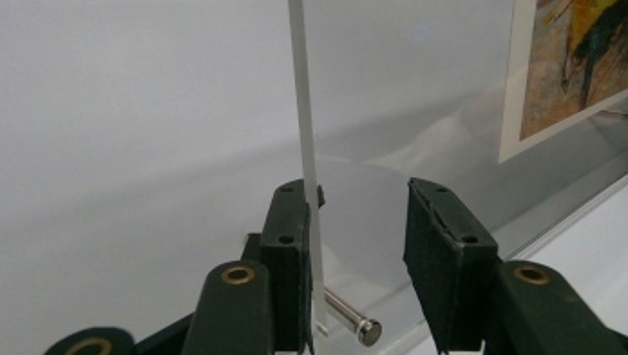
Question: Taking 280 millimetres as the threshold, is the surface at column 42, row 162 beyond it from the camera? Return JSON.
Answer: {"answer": false}

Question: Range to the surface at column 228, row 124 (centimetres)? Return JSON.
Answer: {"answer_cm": 19.8}

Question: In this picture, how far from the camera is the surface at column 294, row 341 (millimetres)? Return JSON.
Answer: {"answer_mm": 78}

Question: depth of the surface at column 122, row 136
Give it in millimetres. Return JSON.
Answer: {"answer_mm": 175}

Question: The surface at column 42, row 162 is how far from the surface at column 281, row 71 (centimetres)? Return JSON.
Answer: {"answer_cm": 13.2}

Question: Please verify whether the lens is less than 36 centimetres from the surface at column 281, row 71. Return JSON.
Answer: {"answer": true}

